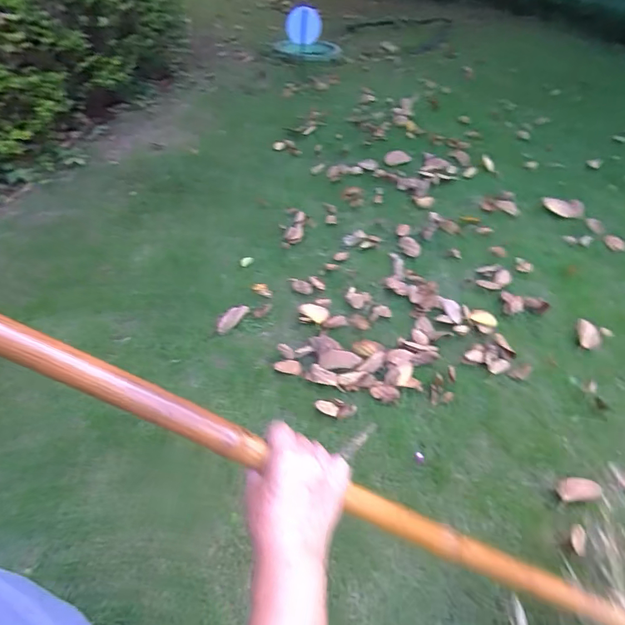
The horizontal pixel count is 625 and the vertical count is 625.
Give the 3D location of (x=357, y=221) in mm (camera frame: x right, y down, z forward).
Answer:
(228, -459, 2228)

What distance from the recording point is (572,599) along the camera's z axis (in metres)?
0.515

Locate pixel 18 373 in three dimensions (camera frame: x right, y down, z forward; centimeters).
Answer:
(-104.3, 21.8, 157.2)

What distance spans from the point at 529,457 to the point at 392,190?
1551 mm

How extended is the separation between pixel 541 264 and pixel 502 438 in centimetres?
100.0

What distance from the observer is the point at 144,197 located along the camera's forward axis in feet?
8.013

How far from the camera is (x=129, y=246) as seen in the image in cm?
214.3

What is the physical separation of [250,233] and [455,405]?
123.2cm

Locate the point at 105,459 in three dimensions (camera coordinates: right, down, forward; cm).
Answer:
(-64.7, 45.7, 138.5)

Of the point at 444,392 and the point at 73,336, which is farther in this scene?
the point at 73,336

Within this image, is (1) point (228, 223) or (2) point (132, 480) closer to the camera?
(2) point (132, 480)

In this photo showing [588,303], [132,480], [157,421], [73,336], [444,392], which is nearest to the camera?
[157,421]

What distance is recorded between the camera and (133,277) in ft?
6.625

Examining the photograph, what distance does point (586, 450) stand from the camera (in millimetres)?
1370

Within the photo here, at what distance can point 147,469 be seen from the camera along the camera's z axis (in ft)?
4.474

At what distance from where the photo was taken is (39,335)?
337mm

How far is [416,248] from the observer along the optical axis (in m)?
2.041

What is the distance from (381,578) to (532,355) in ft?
3.325

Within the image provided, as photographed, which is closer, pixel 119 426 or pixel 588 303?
pixel 119 426

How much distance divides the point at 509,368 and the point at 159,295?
1.414 metres

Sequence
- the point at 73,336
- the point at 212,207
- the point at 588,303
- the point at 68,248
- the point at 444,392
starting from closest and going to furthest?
the point at 444,392 < the point at 73,336 < the point at 588,303 < the point at 68,248 < the point at 212,207

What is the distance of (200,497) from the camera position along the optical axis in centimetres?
128.6

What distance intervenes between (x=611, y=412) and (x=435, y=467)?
0.655m
